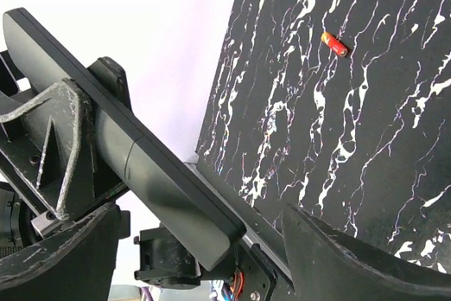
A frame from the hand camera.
Determine whether the orange-red battery is positioned to the right of the gripper in the frame. yes
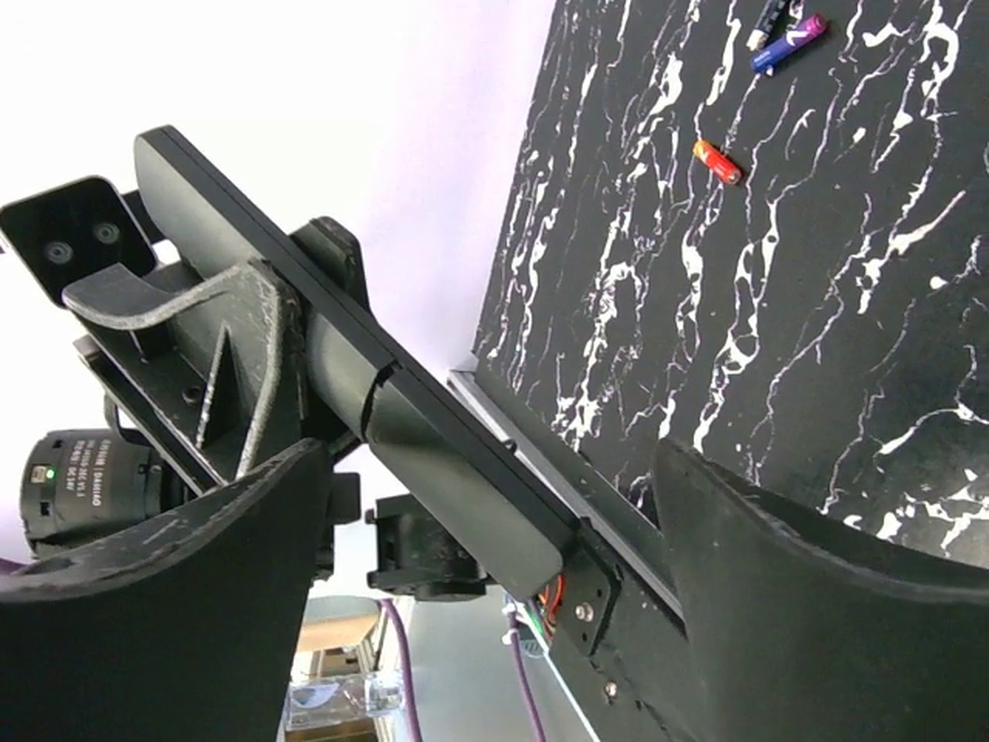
Determine whether the orange-red battery is positioned to the right of the gripper in the frame. yes
